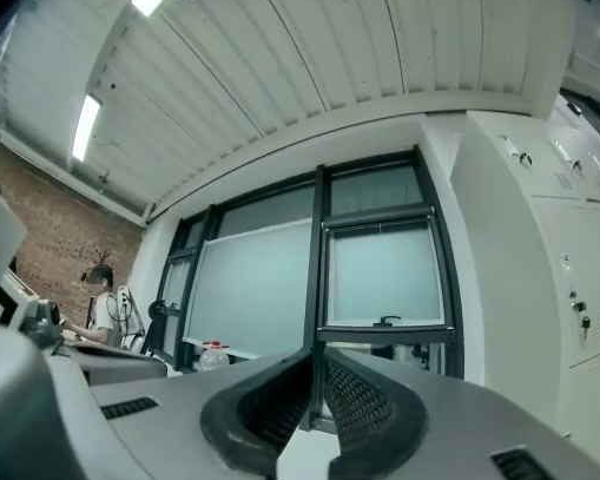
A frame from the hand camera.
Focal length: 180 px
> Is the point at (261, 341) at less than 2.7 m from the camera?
Yes
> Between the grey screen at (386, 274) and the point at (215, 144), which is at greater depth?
My answer is the point at (215, 144).
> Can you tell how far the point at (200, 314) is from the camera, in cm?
174.0 cm.
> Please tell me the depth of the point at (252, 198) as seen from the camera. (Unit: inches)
It's roughly 86.0 in from the lens.
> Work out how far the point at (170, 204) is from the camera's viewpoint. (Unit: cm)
About 260.4 cm from the camera.
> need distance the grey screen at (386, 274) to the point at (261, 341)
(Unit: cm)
Somewhere around 107.8 cm.
